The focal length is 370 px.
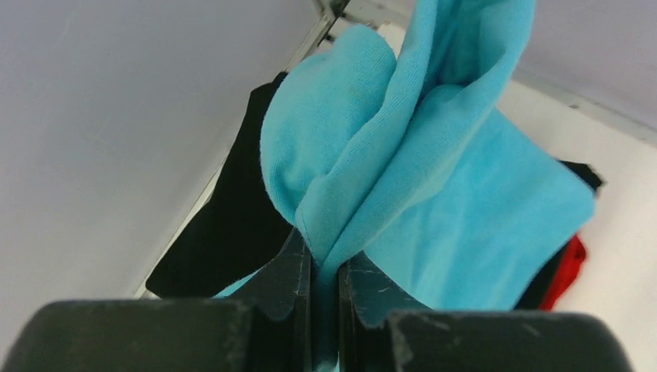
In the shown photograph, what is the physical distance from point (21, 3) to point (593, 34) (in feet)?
1.194

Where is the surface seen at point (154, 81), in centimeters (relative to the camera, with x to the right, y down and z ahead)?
(-15.0, -9.0, 31.3)

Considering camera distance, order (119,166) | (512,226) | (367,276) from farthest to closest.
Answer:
(119,166), (512,226), (367,276)

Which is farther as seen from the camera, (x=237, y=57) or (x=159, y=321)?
(x=237, y=57)

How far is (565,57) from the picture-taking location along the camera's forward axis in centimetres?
28.6

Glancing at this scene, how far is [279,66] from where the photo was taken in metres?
0.428

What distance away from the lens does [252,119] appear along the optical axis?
336mm

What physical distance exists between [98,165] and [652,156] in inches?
17.69

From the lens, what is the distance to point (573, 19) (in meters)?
0.249

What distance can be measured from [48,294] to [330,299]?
37.4 centimetres

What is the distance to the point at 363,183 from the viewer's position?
0.106 meters

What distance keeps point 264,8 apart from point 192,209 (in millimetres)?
227

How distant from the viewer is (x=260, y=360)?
0.138 feet

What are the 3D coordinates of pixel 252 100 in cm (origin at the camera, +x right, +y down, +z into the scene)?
(-6.9, -7.9, 33.7)

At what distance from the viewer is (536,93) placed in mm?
317

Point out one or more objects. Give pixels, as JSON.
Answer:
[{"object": "cloth", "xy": [435, 171]}]

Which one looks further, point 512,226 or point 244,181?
point 244,181

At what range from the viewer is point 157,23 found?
28.7 centimetres
